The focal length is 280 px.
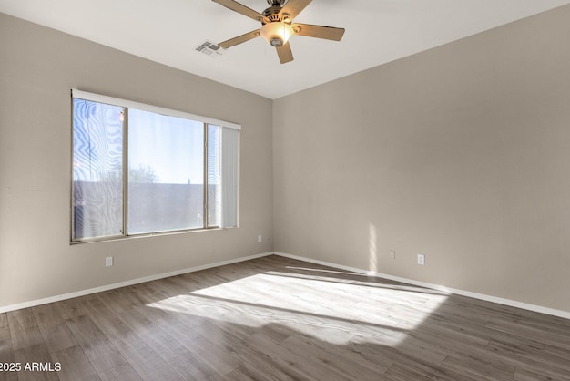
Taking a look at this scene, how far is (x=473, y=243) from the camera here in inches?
123

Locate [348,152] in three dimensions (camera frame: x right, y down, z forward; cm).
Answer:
(96, -57, 426)

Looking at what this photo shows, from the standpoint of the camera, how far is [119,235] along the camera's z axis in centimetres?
355

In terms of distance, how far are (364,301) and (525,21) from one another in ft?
10.8

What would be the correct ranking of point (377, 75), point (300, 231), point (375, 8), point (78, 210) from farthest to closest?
point (300, 231), point (377, 75), point (78, 210), point (375, 8)

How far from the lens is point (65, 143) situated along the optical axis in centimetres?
311

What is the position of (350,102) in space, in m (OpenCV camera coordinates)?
(0.98, -1.31, 4.22)

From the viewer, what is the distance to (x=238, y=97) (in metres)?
4.80

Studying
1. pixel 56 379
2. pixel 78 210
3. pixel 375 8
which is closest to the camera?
pixel 56 379

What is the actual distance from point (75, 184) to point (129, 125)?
37.5 inches

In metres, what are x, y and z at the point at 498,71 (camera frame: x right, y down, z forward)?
(2.27, -1.26, 2.99)

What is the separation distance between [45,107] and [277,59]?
2.67 m

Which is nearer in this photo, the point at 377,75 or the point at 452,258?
the point at 452,258

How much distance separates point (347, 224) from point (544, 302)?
227 centimetres

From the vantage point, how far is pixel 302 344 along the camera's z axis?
2.18 m

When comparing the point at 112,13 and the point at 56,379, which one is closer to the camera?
the point at 56,379

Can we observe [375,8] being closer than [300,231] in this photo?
Yes

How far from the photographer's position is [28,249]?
9.52ft

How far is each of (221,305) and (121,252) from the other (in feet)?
5.07

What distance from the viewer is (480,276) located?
10.1 ft

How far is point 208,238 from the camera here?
436cm

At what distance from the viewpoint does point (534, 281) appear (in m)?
2.78

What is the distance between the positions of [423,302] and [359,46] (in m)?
3.00
